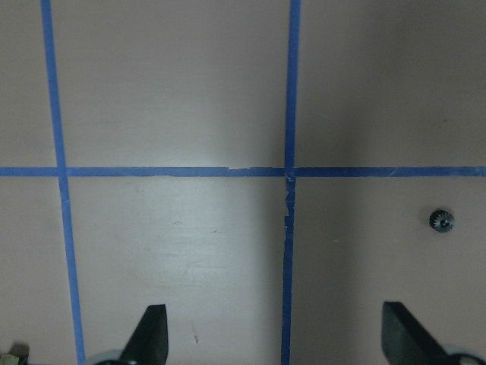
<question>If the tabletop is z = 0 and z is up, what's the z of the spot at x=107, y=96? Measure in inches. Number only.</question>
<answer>0</answer>
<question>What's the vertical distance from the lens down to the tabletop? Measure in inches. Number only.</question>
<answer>14</answer>
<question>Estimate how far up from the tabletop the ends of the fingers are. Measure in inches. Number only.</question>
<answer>8</answer>
